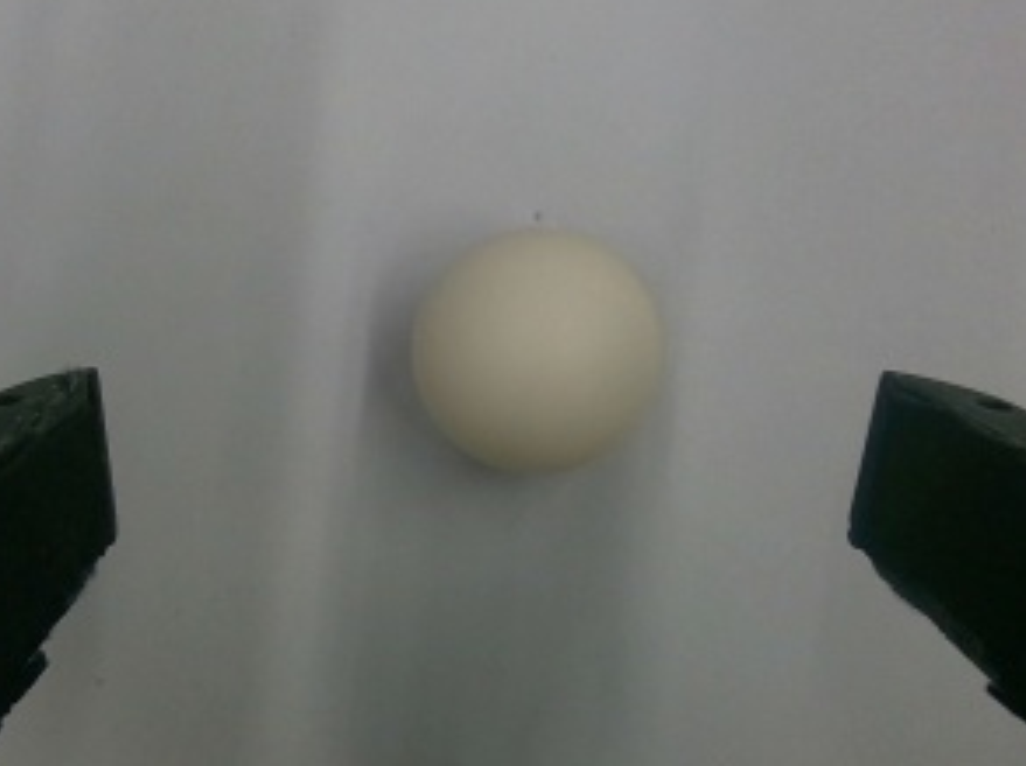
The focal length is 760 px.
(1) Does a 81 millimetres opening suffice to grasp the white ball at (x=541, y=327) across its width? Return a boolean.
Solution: true
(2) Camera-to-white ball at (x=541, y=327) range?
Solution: ~111 millimetres
